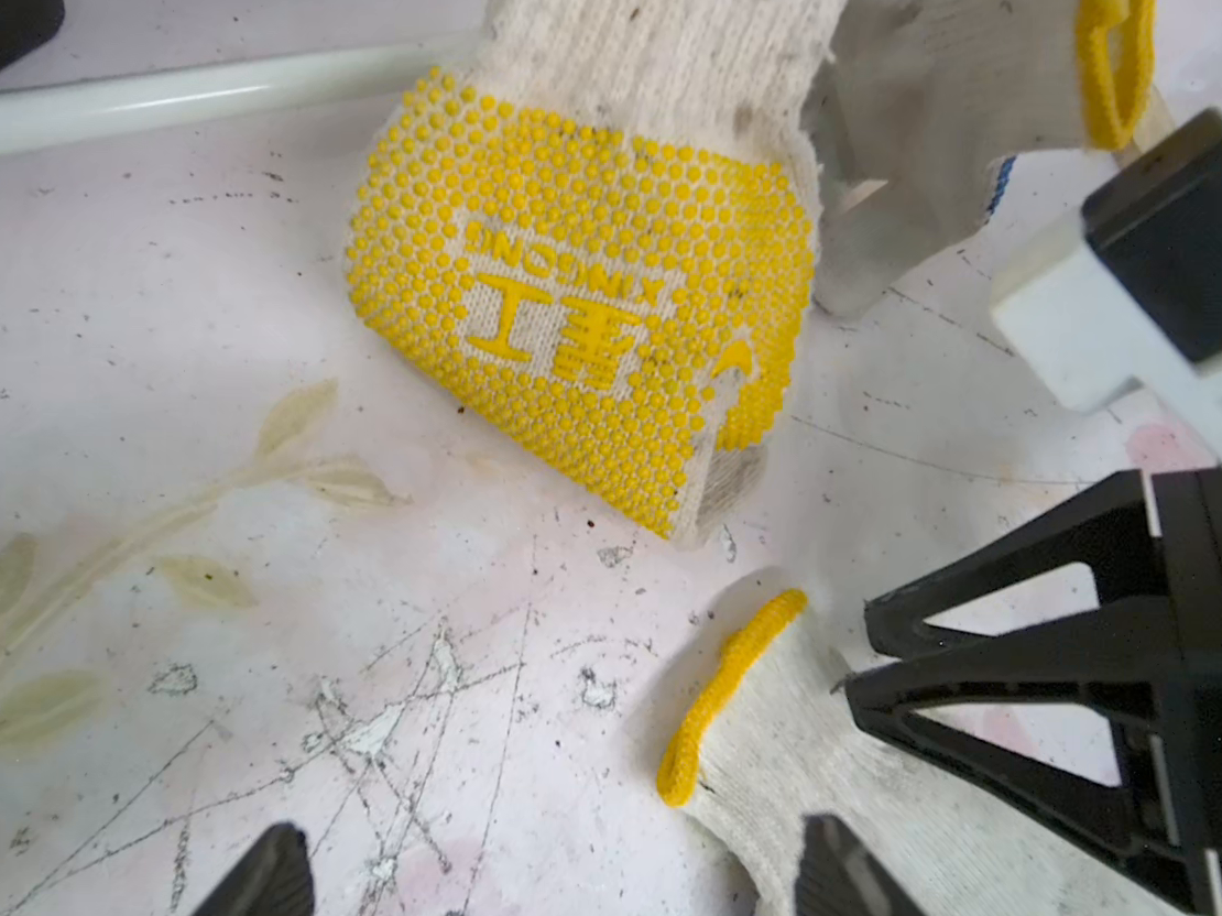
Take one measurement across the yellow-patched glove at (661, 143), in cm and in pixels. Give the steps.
Actual span ≈ 9.4 cm
Edge pixels: (414, 90), (815, 176)
Apparent span = √((815 − 414)² + (176 − 90)²) = 410 px
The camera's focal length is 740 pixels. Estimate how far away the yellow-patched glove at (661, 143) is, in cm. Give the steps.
Distance from the camera = focal length × actual span ÷ apparent span = 740 × 9.4 ÷ 410 = 17.0 cm
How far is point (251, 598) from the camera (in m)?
0.19
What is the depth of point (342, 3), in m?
0.25
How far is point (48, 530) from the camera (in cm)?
18.2
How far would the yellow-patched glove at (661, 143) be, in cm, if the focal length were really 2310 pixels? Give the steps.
Distance from the camera = focal length × actual span ÷ apparent span = 2310 × 9.4 ÷ 410 = 53.0 cm
